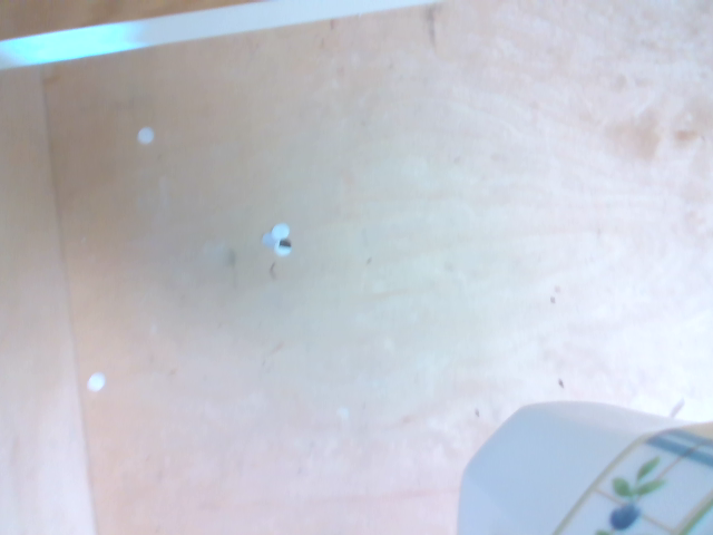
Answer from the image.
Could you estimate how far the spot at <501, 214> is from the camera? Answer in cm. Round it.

Around 35 cm.

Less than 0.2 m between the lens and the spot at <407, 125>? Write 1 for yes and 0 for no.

0

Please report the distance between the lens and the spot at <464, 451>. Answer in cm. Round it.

Maybe 35 cm.

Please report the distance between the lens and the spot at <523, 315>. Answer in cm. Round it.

Somewhere near 35 cm.

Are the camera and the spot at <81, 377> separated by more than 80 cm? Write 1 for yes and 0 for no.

0

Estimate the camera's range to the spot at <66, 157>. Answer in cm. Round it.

I'd estimate 35 cm.

